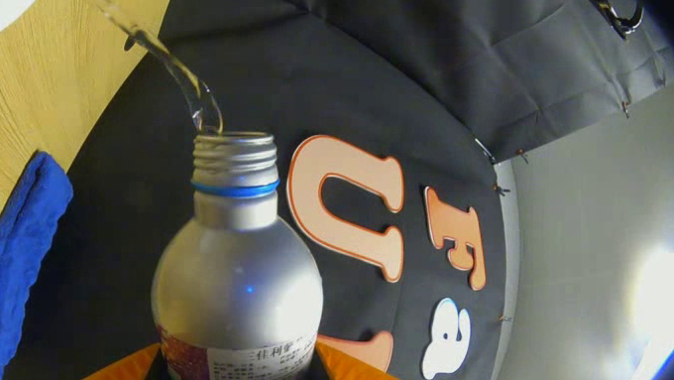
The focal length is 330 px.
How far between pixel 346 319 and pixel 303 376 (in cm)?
53.1

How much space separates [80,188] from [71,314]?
250 mm

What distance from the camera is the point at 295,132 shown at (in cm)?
73.1

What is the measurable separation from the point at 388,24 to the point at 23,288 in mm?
1196

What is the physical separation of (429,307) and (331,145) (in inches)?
21.85

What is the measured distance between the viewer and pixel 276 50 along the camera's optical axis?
32.01 inches

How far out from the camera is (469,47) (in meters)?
0.99

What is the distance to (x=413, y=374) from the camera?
2.293 feet

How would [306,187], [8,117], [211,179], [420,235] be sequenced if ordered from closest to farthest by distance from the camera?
[211,179], [8,117], [306,187], [420,235]

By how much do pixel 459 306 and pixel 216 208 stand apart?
40.93 inches

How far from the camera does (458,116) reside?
4.607 ft

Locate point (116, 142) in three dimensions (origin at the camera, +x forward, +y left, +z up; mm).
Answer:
(484, 401, 110)

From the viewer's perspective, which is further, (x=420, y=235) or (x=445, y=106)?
(x=445, y=106)

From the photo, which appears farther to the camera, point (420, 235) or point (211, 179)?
point (420, 235)

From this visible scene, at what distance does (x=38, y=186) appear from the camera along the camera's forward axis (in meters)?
0.26

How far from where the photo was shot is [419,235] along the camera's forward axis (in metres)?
0.87

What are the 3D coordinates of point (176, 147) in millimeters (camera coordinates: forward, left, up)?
(549, 300, 97)

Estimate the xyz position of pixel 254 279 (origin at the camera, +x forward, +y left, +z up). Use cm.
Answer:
(8.5, 2.3, -2.9)

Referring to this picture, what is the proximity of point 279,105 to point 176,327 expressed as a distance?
72.3 cm

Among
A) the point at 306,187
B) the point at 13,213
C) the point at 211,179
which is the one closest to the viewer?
the point at 211,179

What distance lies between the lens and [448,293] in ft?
2.95

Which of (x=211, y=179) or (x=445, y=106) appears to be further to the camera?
(x=445, y=106)

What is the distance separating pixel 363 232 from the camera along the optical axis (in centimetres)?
72.2
